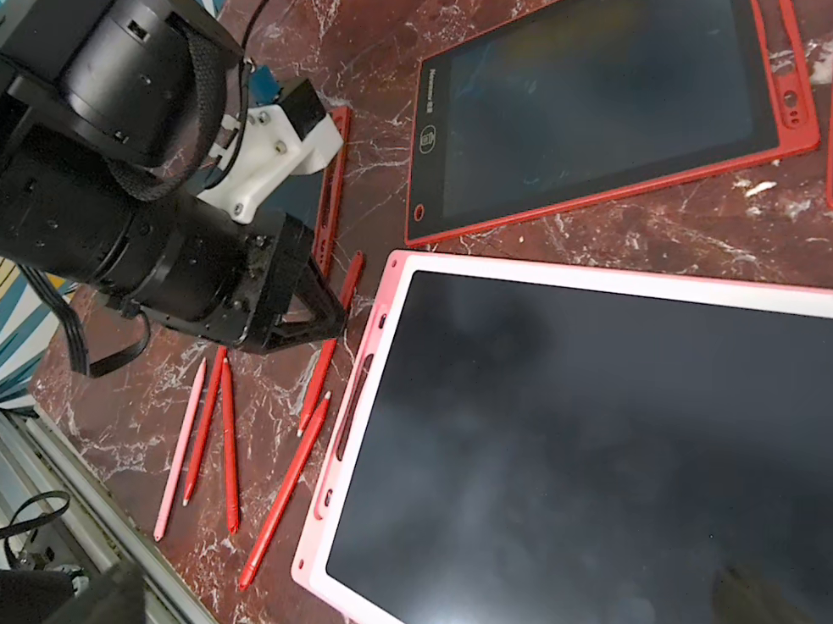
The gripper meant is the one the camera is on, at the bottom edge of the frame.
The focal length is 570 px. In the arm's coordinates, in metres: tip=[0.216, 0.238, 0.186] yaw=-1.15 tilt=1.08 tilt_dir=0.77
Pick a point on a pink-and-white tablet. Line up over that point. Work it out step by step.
Pink-and-white tablet: at (599, 433)
Where the gripper would land: (666, 606)
Error right in the picture ≈ -0.017 m
Error up in the picture ≈ 0.063 m
Picture right, in the arm's axes = (cos(yaw), sin(yaw)) = (cos(-1.15), sin(-1.15)) = (0.408, -0.913)
Picture up, in the arm's axes = (-sin(yaw), cos(yaw)) = (0.913, 0.408)
Move = error right · picture right + error up · picture up = -0.017 · (0.408, -0.913) + 0.063 · (0.913, 0.408) = (0.051, 0.041) m
Target = tip + move = (0.216, 0.238) + (0.051, 0.041) = (0.267, 0.279) m
Distance to move = √(0.051² + 0.041²) = 0.065 m
Lined up already (within 0.02 m)? 0.065 ≥ 0.02, so no
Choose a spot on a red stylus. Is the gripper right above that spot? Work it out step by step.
Red stylus: at (316, 423)
Where the gripper would land: (666, 606)
Error right in the picture ≈ -0.190 m
Error up in the picture ≈ 0.092 m
Picture right, in the arm's axes = (cos(yaw), sin(yaw)) = (cos(-1.15), sin(-1.15)) = (0.408, -0.913)
Picture up, in the arm's axes = (-sin(yaw), cos(yaw)) = (0.913, 0.408)
Move = error right · picture right + error up · picture up = -0.190 · (0.408, -0.913) + 0.092 · (0.913, 0.408) = (0.006, 0.211) m
Target = tip + move = (0.216, 0.238) + (0.006, 0.211) = (0.222, 0.449) m
Distance to move = √(0.006² + 0.211²) = 0.211 m
Lined up (within 0.02 m)? 0.211 ≥ 0.02, so no
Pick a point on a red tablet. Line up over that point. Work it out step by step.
Red tablet: at (644, 85)
Where the gripper would land: (666, 606)
Error right in the picture ≈ 0.034 m (measured in the arm's xy plane; from this camera angle, the point appears left of the landing spot)
Error up in the picture ≈ 0.231 m
Picture right, in the arm's axes = (cos(yaw), sin(yaw)) = (cos(-1.15), sin(-1.15)) = (0.408, -0.913)
Picture up, in the arm's axes = (-sin(yaw), cos(yaw)) = (0.913, 0.408)
Move = error right · picture right + error up · picture up = 0.034 · (0.408, -0.913) + 0.231 · (0.913, 0.408) = (0.225, 0.063) m
Target = tip + move = (0.216, 0.238) + (0.225, 0.063) = (0.441, 0.301) m
Distance to move = √(0.225² + 0.063²) = 0.234 m
Lined up already (within 0.02 m)? 0.234 ≥ 0.02, so no
